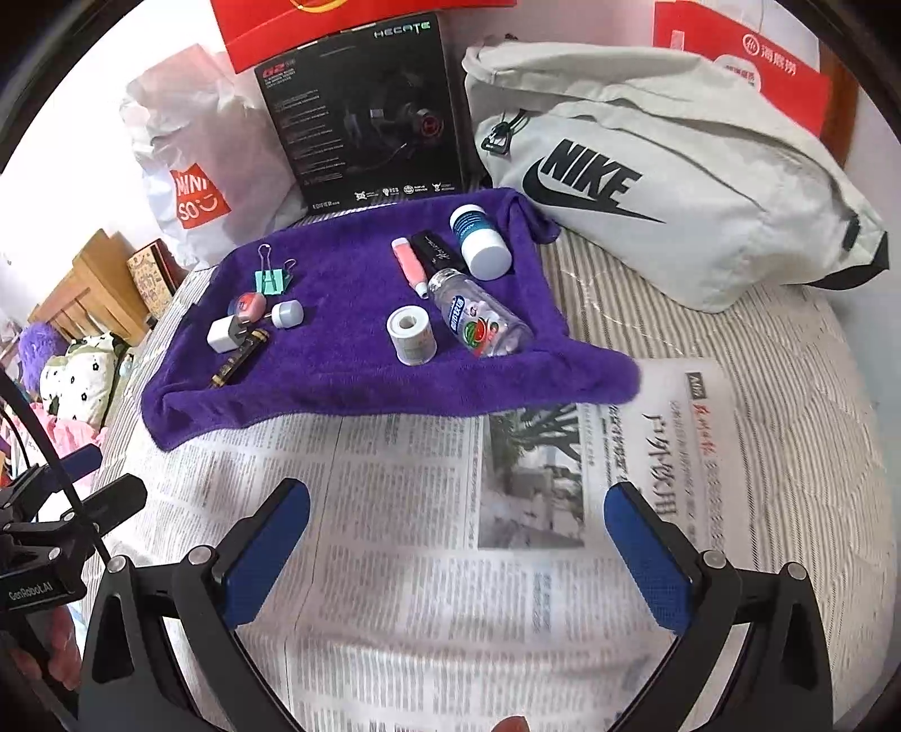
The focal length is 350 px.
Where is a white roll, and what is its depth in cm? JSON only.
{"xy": [411, 334], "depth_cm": 21.8}
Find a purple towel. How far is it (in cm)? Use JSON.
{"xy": [308, 359], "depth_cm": 25.9}
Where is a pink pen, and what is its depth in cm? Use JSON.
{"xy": [405, 255], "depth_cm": 29.2}
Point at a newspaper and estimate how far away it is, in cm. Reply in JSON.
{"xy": [455, 585], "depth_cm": 16.6}
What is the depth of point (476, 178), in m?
0.372
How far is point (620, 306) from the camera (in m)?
0.255
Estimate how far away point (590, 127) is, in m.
0.217
